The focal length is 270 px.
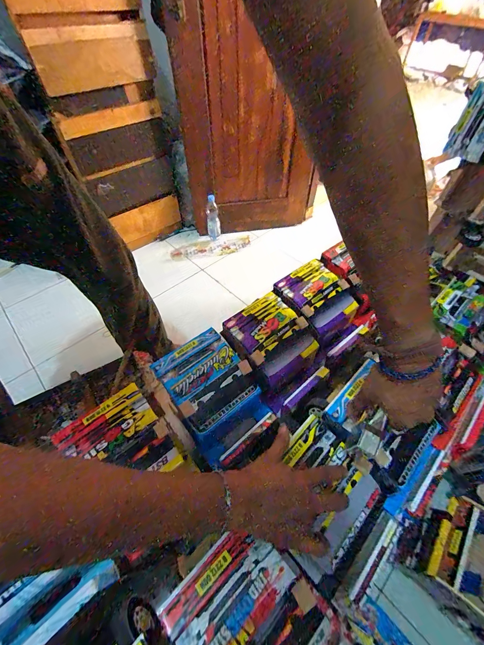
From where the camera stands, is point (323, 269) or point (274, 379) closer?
point (274, 379)

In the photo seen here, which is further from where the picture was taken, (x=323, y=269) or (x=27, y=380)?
(x=27, y=380)

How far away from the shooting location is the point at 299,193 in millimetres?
1400

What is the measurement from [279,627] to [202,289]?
1149 mm

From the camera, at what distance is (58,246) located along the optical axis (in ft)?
1.742

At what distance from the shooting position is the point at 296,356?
0.530m

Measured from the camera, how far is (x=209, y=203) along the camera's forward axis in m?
1.300

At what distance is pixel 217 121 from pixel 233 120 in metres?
0.063

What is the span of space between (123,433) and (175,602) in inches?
8.35

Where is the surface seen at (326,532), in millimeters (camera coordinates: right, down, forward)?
(111, 277, 356)

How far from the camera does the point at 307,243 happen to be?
1.511 metres

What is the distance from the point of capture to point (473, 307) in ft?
1.905

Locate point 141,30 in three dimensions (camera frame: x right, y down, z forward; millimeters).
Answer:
(-337, -976, 904)

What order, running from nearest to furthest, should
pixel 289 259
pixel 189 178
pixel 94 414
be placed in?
pixel 94 414
pixel 189 178
pixel 289 259

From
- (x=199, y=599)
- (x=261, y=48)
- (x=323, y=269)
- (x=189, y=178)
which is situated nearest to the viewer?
(x=199, y=599)

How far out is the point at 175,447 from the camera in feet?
1.436

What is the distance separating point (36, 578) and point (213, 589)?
23.0 cm

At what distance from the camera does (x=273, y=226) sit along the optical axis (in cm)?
155.5

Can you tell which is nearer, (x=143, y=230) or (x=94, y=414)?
(x=94, y=414)

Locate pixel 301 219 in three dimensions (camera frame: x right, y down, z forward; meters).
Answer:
(0.339, -0.587, 1.542)

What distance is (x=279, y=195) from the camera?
1.404m

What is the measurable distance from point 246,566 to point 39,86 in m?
1.342

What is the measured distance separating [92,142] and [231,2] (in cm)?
63.6
